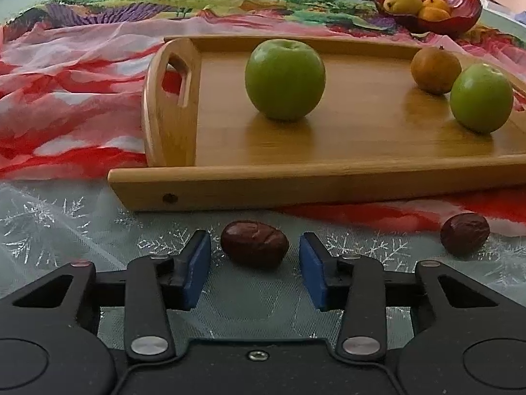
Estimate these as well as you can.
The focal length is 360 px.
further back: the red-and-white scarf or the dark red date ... the red-and-white scarf
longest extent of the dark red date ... 30 millimetres
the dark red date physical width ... 21 millimetres
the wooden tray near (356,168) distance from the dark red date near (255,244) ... 69 millimetres
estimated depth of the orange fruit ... 302 millimetres
